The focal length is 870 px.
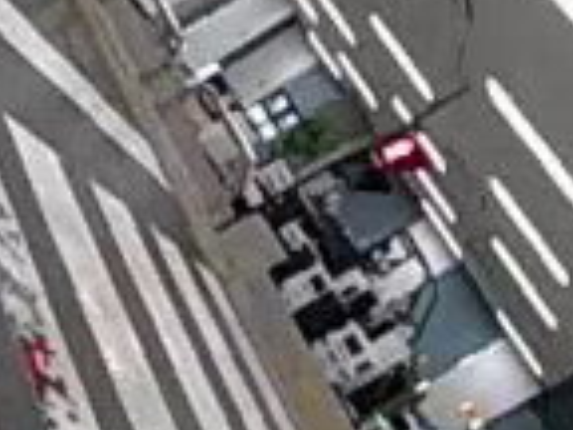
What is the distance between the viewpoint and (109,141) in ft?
19.163

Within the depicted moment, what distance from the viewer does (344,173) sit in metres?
7.757

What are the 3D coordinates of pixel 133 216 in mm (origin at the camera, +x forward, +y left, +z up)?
(5245, 947, -9)

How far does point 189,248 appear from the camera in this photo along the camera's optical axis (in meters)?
6.496

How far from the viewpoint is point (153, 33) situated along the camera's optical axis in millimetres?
7841

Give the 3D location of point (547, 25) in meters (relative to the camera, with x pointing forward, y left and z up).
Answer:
(5.126, -1.495, 1.108)

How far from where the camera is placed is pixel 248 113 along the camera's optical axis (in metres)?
8.129

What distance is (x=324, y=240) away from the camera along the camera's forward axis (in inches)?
369.41

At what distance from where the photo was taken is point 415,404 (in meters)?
9.810

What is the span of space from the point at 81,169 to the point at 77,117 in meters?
0.715

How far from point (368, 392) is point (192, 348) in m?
5.272

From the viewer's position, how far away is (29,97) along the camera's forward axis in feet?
14.567

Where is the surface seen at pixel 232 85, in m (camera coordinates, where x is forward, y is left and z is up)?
(8.053, 0.522, 1.220)

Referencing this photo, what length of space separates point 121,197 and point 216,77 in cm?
305.9

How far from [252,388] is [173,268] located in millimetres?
989

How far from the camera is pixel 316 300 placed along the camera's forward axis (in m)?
9.442

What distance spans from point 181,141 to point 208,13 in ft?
3.978

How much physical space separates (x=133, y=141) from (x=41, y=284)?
3.651m
